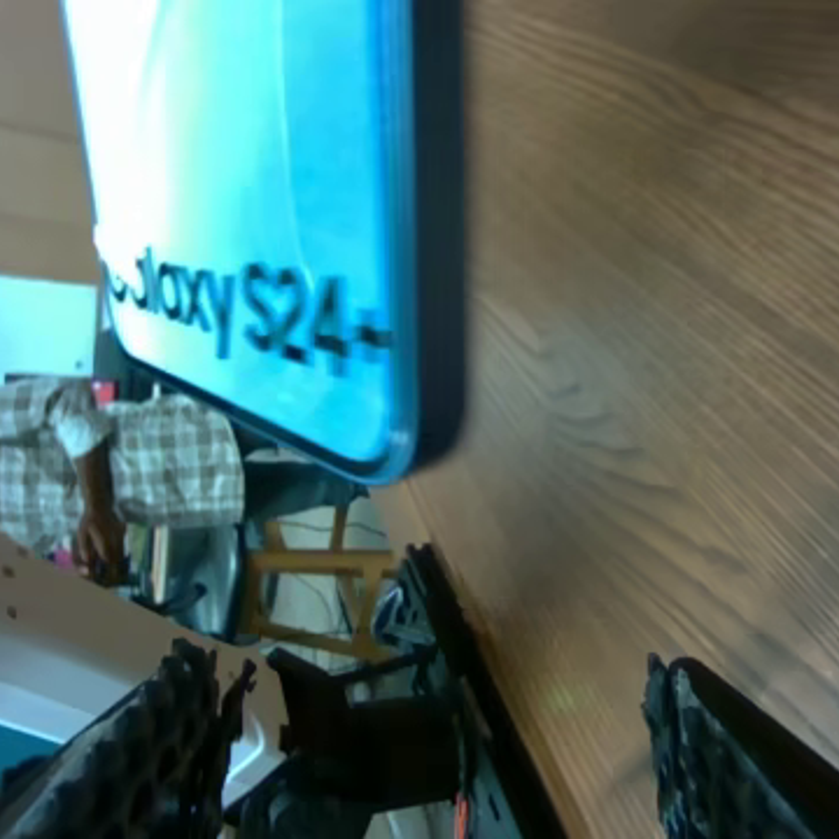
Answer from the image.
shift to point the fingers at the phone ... Left: 16 mm, up: 68 mm
